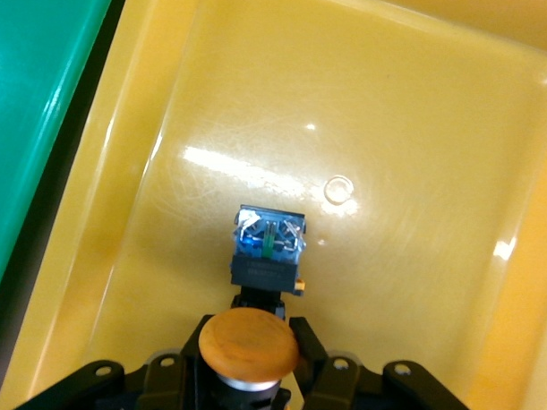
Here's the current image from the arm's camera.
Q: Let me know the depth of the yellow-orange-capped button near x=249, y=345. Report lengths in centimeters.
A: 12.5 centimetres
Q: Let me know the depth of the spot at pixel x=410, y=122. Report lengths in centimeters.
A: 20.0 centimetres
Q: Let me know the depth of the spot at pixel x=225, y=108. Report lengths in centimeters.
A: 19.8 centimetres
